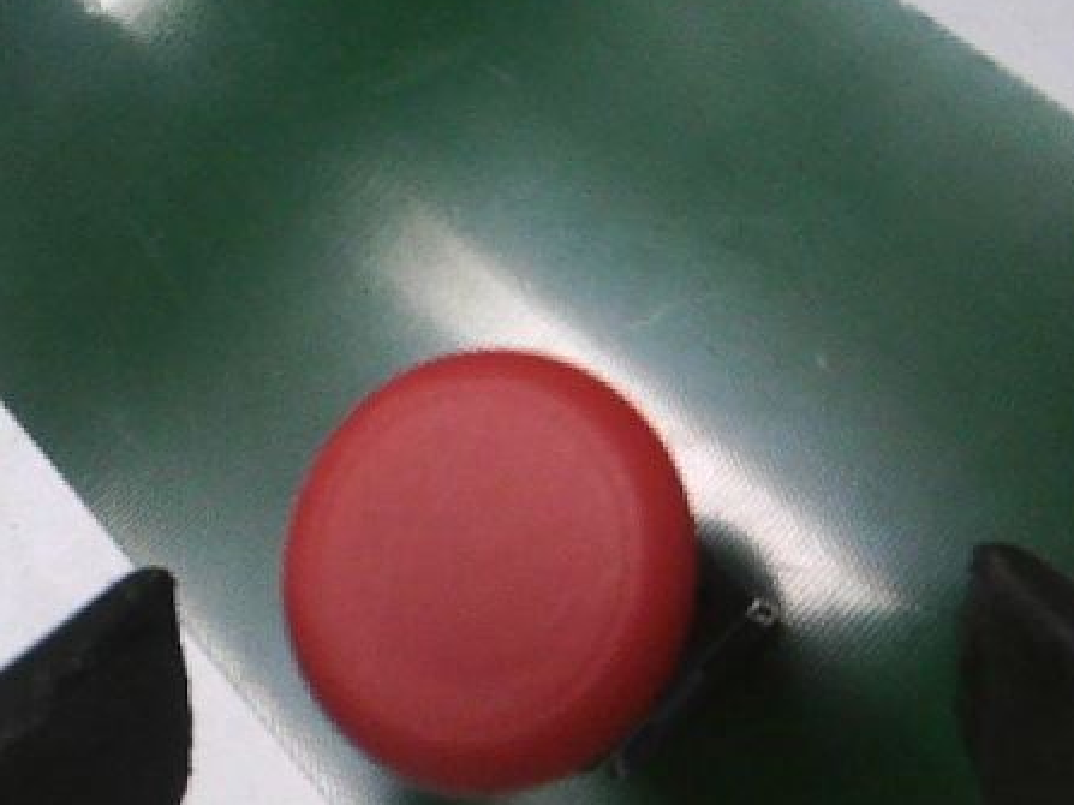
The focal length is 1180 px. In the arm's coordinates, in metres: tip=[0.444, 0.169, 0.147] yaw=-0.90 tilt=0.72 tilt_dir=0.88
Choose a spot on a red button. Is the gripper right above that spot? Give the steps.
Red button: pixel (488, 563)
Where the gripper would land: (594, 650)
Offset right in the picture ≈ -0.003 m
Offset up in the picture ≈ 0.005 m
Picture right, in the arm's axes = (cos(yaw), sin(yaw)) = (cos(-0.90), sin(-0.90)) = (0.622, -0.783)
Picture up, in the arm's axes = (-sin(yaw), cos(yaw)) = (0.783, 0.622)
Move = offset right × picture right + offset up × picture up = -0.003 × (0.622, -0.783) + 0.005 × (0.783, 0.622) = (0.002, 0.005) m
Target = tip + move = (0.444, 0.169) + (0.002, 0.005) = (0.446, 0.174) m
Length of the move = √(0.002² + 0.005²) = 0.005 m
Lined up (within 0.02 m)? 0.005 < 0.02, so yes
